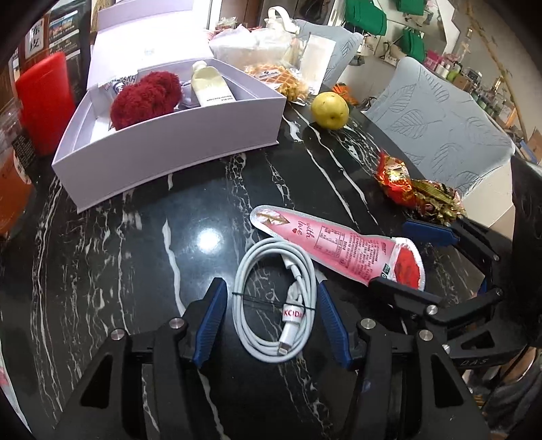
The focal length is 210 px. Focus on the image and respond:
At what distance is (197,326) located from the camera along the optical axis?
7.4cm

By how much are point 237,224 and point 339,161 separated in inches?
5.84

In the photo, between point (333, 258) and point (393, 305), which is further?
point (333, 258)

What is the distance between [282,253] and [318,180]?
9.8 cm

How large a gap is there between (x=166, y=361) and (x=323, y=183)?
0.625 feet

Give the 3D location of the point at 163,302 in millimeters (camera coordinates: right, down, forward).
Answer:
(-67, 46, 113)

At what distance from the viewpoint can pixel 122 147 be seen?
12.2cm

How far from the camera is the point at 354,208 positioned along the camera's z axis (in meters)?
0.186

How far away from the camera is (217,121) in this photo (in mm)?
158

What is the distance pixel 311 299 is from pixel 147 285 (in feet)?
0.349

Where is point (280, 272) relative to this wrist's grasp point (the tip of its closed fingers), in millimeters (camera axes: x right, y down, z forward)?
(7, -5, 8)

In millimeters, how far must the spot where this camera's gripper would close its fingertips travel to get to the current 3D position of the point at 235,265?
25

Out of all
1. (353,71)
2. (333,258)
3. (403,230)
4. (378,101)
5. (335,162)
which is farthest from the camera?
(353,71)

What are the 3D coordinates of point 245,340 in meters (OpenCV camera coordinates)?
(-0.014, 0.064, 0.107)

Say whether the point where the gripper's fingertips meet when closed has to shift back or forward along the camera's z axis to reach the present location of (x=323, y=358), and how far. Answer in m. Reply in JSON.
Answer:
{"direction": "back", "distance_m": 0.020}

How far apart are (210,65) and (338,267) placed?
36.5 centimetres

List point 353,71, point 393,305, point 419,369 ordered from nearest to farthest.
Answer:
point 419,369
point 393,305
point 353,71

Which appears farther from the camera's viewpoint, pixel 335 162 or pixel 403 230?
pixel 335 162

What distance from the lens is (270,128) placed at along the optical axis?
197 mm

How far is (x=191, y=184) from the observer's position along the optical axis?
0.551 feet

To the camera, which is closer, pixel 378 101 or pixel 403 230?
pixel 403 230

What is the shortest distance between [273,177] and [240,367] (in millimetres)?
157

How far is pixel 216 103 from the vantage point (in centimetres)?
21.5

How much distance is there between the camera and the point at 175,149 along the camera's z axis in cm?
15.6

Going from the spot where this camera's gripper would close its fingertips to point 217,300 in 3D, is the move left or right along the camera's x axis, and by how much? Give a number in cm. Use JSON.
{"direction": "left", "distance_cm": 2.6}

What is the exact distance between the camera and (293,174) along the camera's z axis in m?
0.196

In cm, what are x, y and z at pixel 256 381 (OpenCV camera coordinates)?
(-0.8, 8.9, 9.7)
